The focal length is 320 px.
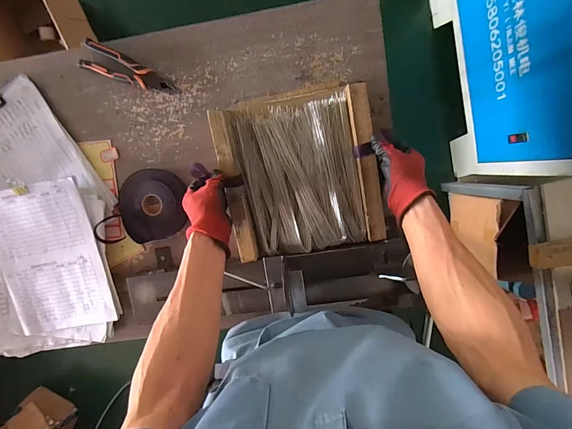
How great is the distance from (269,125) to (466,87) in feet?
2.733

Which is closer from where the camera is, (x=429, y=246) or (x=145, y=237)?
(x=429, y=246)

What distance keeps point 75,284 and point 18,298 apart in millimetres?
126

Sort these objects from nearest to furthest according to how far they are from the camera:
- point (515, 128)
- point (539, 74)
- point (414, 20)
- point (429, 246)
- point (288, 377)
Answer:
point (288, 377) → point (429, 246) → point (539, 74) → point (515, 128) → point (414, 20)

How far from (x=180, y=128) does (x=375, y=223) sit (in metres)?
0.413

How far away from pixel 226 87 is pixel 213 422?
1.774 feet

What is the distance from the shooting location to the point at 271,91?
60.8cm

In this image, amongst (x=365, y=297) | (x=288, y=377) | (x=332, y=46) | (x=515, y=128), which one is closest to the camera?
(x=288, y=377)

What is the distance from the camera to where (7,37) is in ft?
3.658

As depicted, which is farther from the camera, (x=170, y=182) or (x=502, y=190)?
(x=502, y=190)

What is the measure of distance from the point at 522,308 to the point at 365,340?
3.050 ft

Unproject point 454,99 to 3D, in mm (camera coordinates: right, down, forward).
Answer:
(618, -422, 1188)

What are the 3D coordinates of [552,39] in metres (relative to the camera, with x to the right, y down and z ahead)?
(0.580, -0.381, 0.705)

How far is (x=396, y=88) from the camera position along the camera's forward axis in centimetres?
132.4

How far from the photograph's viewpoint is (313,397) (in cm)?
28.1

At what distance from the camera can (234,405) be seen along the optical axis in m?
0.282

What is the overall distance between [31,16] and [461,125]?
160.9 centimetres

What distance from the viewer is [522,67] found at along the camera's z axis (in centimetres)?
80.3

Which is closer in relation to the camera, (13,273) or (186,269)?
(186,269)

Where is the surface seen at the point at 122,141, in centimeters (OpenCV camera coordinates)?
(-32.3, -14.4, 63.7)

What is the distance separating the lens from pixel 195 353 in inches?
15.26

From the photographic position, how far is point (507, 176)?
3.212 ft

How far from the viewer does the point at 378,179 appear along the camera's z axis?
55.6cm
